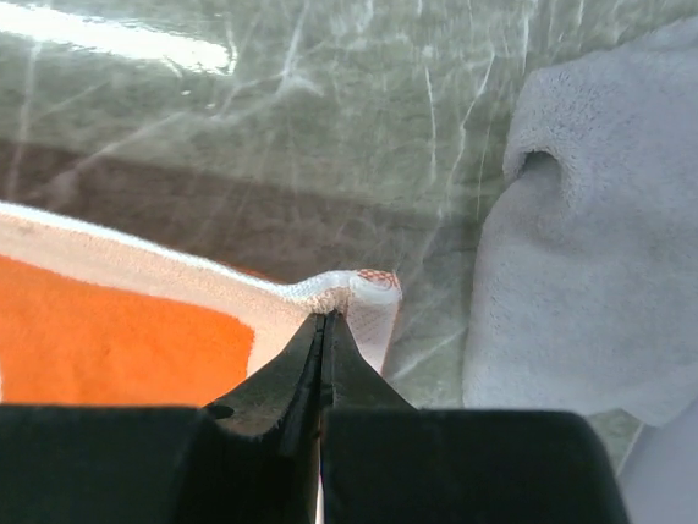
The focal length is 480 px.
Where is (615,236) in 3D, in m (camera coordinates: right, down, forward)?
(0.116, -0.011, 0.210)

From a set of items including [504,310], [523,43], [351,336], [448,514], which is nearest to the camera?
[448,514]

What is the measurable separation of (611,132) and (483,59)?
0.076 m

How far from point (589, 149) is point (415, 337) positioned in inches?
5.73

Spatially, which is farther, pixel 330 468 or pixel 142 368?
pixel 142 368

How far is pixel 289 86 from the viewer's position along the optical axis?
0.787 ft

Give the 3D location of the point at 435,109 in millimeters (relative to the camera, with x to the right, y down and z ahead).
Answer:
(44, -77, 242)

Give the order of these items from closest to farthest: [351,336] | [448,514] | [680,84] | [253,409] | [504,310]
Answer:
[448,514], [253,409], [351,336], [680,84], [504,310]

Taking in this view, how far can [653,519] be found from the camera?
31.7cm

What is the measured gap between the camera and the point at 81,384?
0.974ft

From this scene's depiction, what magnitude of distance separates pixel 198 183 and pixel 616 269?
0.215m

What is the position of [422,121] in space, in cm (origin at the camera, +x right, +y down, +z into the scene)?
(3.7, -7.1, 24.5)

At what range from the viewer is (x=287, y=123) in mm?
246

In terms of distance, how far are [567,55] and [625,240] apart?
9.4 cm

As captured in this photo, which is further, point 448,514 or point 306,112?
point 306,112

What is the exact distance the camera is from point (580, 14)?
0.742ft

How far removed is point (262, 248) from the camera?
10.62 inches

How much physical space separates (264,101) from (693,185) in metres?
0.198

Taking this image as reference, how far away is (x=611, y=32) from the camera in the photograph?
0.750 ft

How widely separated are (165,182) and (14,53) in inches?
3.73

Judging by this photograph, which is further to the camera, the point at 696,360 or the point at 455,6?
the point at 696,360

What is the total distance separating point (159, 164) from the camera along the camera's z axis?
10.01 inches

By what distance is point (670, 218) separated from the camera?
0.676ft
